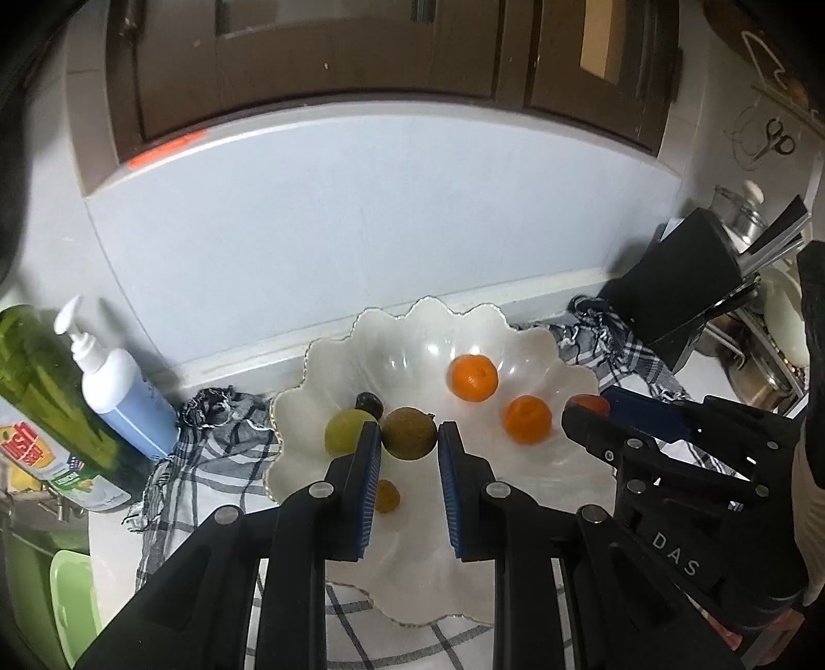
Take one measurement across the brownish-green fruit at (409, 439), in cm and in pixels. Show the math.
Physical span ≈ 2.1 cm
Edges: (409, 407), (409, 459)
Apparent span = 459 - 407 = 52 px
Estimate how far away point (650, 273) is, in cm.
32.9
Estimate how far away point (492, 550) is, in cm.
6.1
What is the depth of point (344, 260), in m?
0.262
